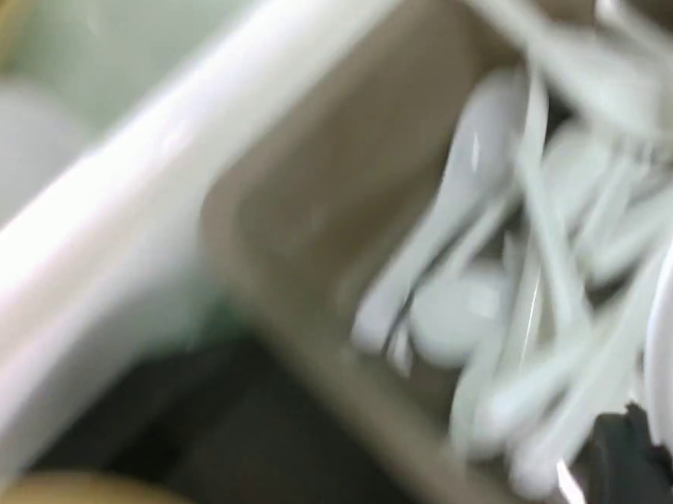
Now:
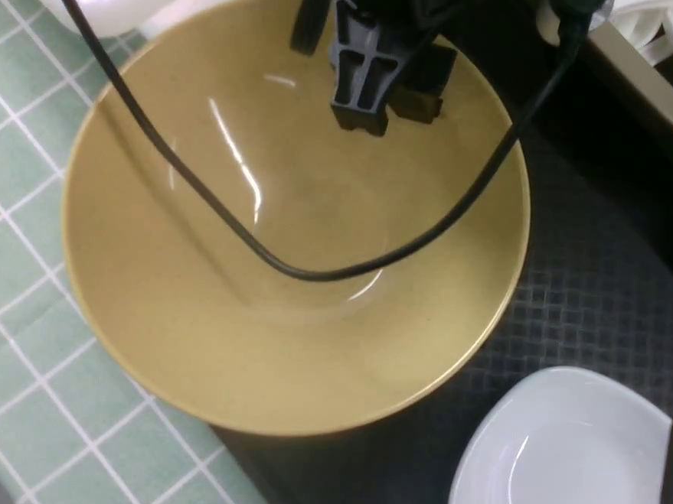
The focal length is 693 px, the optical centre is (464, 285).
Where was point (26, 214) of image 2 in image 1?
out of view
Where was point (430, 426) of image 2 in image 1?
out of view
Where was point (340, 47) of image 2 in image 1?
out of view
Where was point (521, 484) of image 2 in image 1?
out of view
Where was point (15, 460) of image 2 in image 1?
out of view
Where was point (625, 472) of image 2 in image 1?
out of view
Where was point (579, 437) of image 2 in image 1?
out of view
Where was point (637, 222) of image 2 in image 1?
out of view
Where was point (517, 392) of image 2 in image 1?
out of view
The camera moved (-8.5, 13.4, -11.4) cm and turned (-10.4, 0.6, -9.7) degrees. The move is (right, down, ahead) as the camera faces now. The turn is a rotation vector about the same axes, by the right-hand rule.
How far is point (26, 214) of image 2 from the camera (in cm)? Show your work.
Same point in image 1: out of view, so can't triangulate
Estimated depth ≈ 40.7 cm
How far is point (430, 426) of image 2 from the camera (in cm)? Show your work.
Same point in image 1: out of view, so can't triangulate
Estimated depth ≈ 39.5 cm
